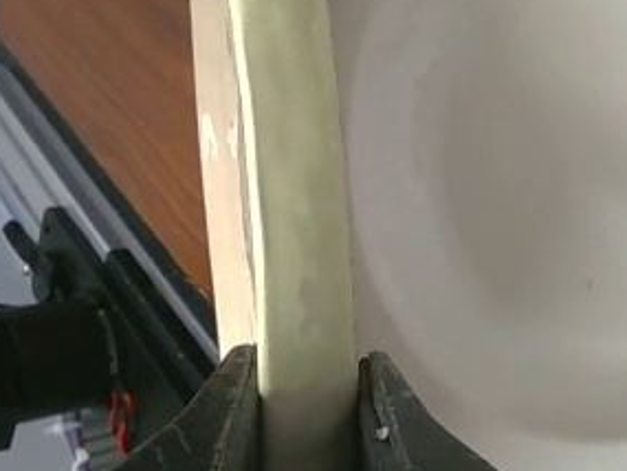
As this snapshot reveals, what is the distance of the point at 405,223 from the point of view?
0.855ft

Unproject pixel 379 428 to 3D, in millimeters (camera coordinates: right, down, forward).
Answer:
(8, 24, 106)

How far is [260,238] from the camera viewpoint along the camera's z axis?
11.5cm

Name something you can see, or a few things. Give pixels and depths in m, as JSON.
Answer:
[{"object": "green bowl", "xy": [260, 51], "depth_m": 0.114}]

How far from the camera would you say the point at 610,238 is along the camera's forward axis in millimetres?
230

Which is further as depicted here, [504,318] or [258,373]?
[504,318]

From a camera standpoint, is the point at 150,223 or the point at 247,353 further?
the point at 150,223

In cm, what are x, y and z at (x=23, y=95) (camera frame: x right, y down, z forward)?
(-19.2, -9.2, 57.6)

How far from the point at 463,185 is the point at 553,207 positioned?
2.9cm

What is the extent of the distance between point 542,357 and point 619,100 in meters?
0.073

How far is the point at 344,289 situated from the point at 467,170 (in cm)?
14.9

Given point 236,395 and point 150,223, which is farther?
point 150,223

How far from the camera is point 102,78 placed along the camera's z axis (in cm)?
48.7

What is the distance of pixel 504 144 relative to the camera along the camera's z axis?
0.251 meters

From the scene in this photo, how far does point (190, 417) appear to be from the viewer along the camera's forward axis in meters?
0.107

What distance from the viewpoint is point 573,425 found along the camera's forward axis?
22.8 cm

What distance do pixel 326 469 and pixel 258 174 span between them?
42mm

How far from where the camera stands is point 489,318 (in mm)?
254
